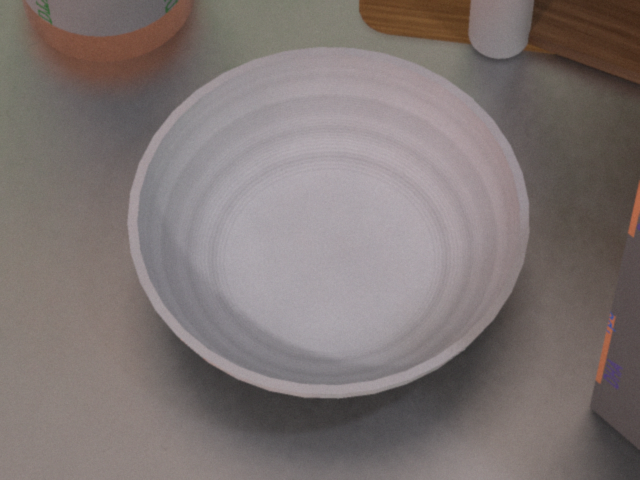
Q: Tell me the width of the bowl at (328,221) in the real world. Use cm. Number only.
A: 12.3
Q: What's the camera depth reading for the bowl at (328,221)? Use cm. Number only.
A: 69.7
